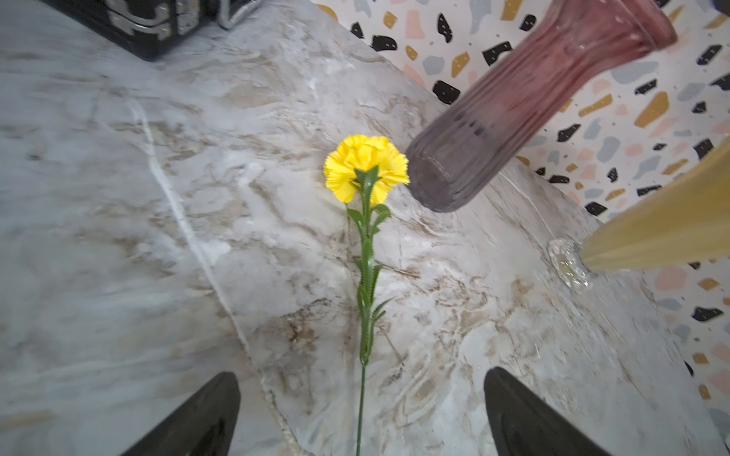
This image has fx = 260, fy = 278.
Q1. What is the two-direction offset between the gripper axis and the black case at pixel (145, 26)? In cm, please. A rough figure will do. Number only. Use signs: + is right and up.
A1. -16, 13

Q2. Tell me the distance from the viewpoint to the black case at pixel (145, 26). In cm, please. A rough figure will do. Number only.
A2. 19

